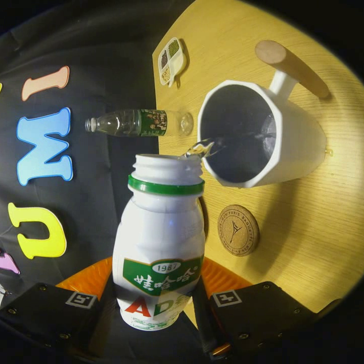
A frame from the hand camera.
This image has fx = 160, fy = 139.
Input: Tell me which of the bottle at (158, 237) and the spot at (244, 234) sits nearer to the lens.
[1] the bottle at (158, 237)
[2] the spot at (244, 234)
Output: [1] the bottle at (158, 237)
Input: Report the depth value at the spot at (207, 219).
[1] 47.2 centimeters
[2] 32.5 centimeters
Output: [2] 32.5 centimeters
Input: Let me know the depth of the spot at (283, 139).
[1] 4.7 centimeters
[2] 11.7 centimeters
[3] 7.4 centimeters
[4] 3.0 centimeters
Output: [3] 7.4 centimeters
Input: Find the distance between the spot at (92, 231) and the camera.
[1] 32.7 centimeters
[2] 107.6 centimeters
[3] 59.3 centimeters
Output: [3] 59.3 centimeters
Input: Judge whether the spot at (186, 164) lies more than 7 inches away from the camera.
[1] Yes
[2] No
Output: [2] No
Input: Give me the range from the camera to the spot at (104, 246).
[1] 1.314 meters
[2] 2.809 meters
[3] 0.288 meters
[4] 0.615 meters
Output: [4] 0.615 meters
